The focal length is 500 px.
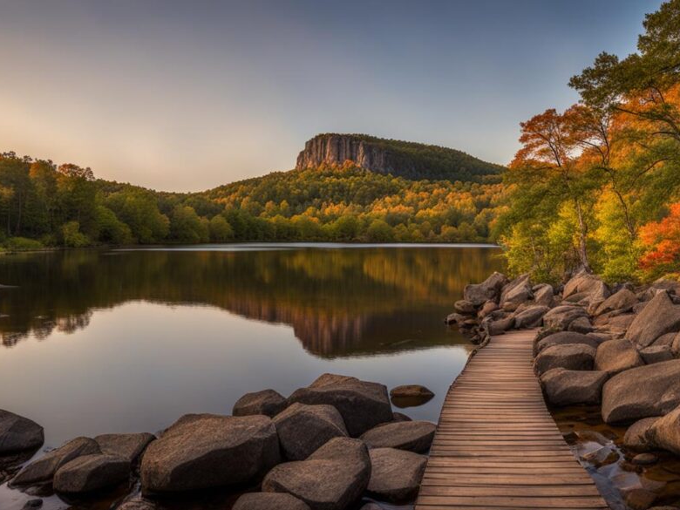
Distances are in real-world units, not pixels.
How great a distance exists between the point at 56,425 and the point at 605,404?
12395 millimetres

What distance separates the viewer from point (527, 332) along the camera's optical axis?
1789 centimetres

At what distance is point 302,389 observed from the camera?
441 inches

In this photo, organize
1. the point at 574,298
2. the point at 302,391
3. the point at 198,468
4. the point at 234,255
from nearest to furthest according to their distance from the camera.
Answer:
1. the point at 198,468
2. the point at 302,391
3. the point at 574,298
4. the point at 234,255

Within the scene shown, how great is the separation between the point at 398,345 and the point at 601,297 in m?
8.36

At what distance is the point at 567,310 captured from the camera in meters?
18.0

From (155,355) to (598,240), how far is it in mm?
22058

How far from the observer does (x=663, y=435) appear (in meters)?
7.67

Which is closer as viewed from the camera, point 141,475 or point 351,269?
point 141,475

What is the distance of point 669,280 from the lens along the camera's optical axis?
62.4 ft

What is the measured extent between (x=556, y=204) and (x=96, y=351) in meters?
21.9

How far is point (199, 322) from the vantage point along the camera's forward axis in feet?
88.1

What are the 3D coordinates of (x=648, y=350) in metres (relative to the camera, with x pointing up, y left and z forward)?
(-2.15, -6.98, 10.85)

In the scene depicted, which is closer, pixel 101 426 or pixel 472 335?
pixel 101 426

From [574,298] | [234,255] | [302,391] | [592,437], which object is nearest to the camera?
[592,437]

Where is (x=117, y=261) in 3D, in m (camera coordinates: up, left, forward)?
(-0.83, 26.19, 61.06)

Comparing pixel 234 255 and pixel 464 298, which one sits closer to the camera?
pixel 464 298

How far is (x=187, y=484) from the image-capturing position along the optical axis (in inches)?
302

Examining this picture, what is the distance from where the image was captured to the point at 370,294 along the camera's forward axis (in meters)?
35.7

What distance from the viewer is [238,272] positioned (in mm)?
51045

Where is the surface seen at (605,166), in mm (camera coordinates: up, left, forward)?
(4423, -13354, 24240)

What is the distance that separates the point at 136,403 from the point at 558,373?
11.1 meters

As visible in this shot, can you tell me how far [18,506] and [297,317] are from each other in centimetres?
1964
